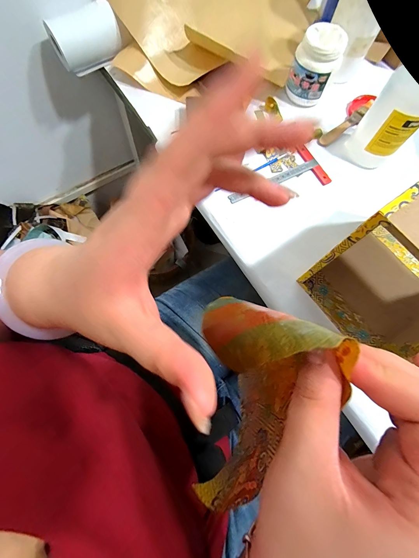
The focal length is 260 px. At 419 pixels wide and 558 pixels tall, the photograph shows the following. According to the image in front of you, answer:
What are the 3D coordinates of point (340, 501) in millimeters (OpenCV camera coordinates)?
(53, 90, 106)

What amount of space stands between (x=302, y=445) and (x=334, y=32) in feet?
1.892

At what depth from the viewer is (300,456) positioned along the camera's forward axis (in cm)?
11.8

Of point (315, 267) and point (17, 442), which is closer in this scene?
point (17, 442)

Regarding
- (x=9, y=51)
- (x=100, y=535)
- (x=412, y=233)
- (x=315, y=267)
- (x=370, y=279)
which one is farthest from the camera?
(x=9, y=51)

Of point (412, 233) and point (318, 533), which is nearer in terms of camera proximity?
point (318, 533)

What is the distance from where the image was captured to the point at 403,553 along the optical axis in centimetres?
9.1

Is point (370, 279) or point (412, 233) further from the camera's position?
point (370, 279)

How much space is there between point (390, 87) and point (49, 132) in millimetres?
692

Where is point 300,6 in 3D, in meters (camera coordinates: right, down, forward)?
(0.182, -0.548, 0.524)

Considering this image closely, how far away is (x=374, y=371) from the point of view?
0.371ft

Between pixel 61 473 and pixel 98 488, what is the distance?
0.026m

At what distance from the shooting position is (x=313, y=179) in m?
0.436

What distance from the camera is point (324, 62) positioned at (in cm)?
42.0

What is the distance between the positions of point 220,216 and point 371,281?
0.789 ft

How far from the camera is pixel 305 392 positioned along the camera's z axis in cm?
12.1

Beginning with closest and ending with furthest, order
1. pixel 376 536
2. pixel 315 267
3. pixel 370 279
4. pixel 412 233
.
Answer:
pixel 376 536, pixel 412 233, pixel 315 267, pixel 370 279

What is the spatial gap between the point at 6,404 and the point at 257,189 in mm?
205

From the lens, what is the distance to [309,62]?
0.423 metres

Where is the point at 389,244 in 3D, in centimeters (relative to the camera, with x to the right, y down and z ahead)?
(27.5, -5.3, 39.9)

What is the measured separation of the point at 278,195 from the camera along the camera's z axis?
0.148 m

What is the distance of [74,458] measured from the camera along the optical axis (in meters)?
0.174
